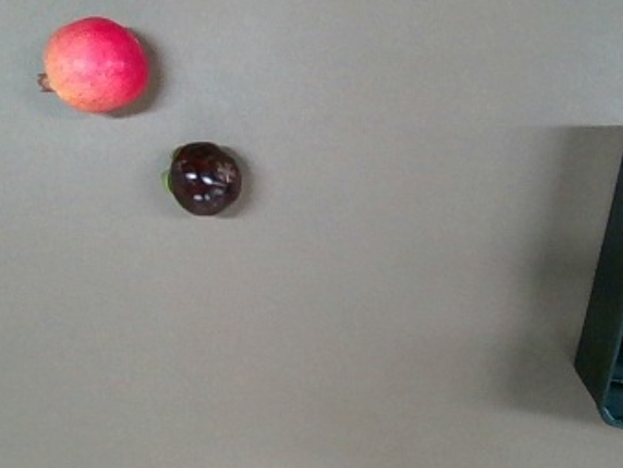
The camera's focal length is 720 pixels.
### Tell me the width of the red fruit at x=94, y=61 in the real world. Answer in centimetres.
Something like 7.9 cm.

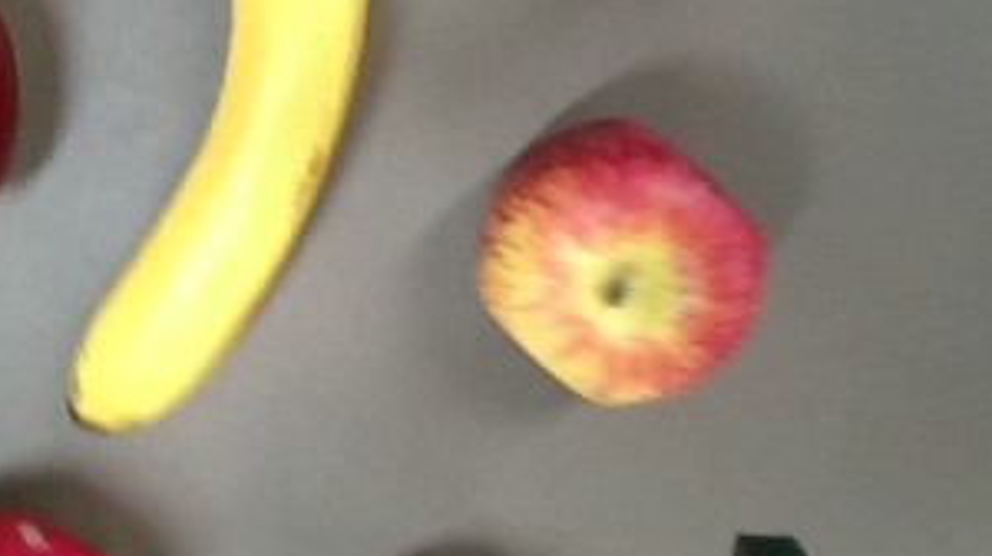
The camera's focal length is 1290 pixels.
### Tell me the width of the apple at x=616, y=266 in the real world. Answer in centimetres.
Something like 7.0 cm.

